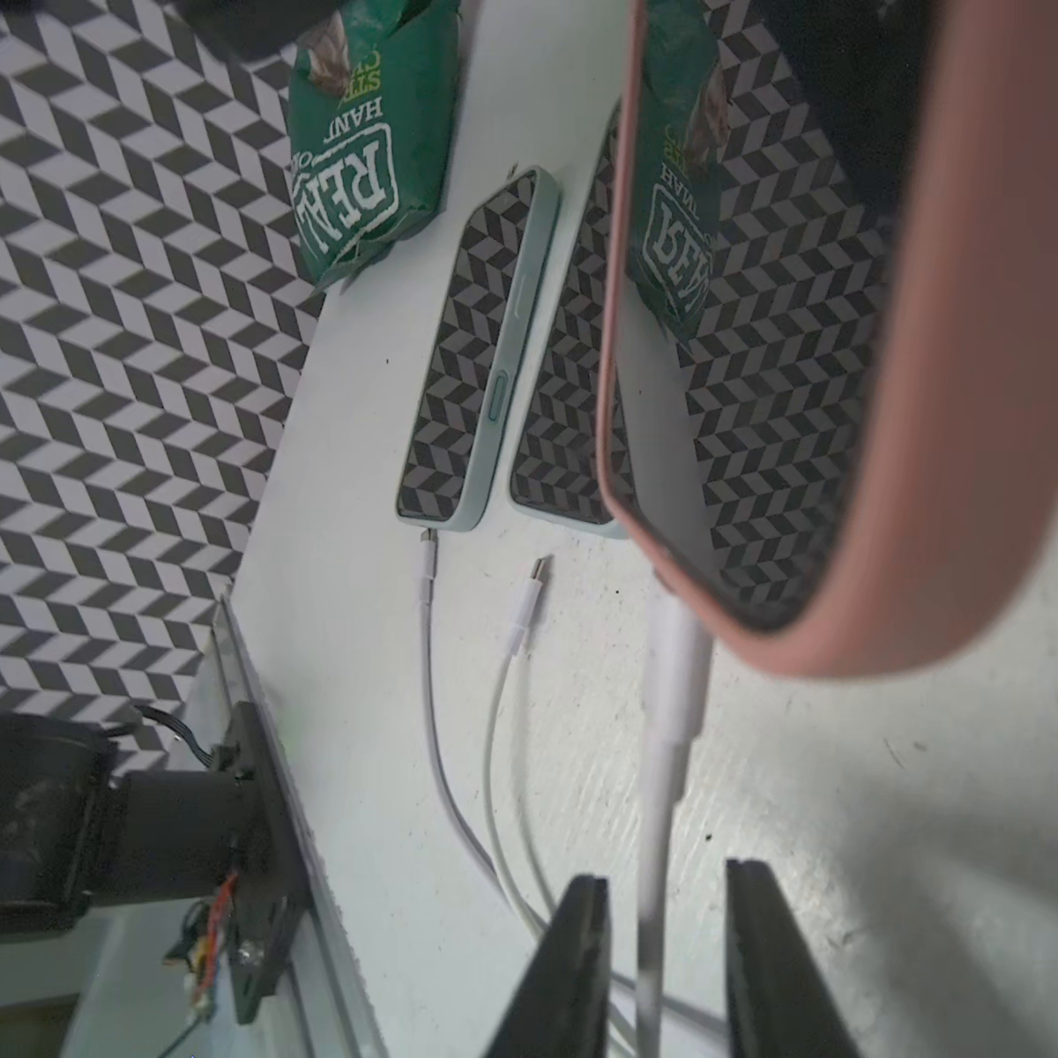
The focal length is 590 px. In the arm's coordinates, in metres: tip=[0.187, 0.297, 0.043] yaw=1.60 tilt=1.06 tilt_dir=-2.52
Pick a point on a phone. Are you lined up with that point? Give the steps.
Phone: pixel (471, 368)
Spot straight below the gripper: (767, 862)
Offset right in the picture ≈ -0.119 m
Offset up in the picture ≈ 0.166 m
Picture right, in the arm's axes = (cos(yaw), sin(yaw)) = (cos(1.60), sin(1.60)) = (-0.029, 1.000)
Picture up, in the arm's axes = (-sin(yaw), cos(yaw)) = (-1.000, -0.029)
Move = offset right × picture right + offset up × picture up = -0.119 × (-0.029, 1.000) + 0.166 × (-1.000, -0.029) = (-0.163, -0.124) m
Target = tip + move = (0.187, 0.297) + (-0.163, -0.124) = (0.024, 0.173) m
Distance to move = √((-0.163)² + (-0.124)²) = 0.205 m
Lined up (within 0.02 m)? 0.205 ≥ 0.02, so no
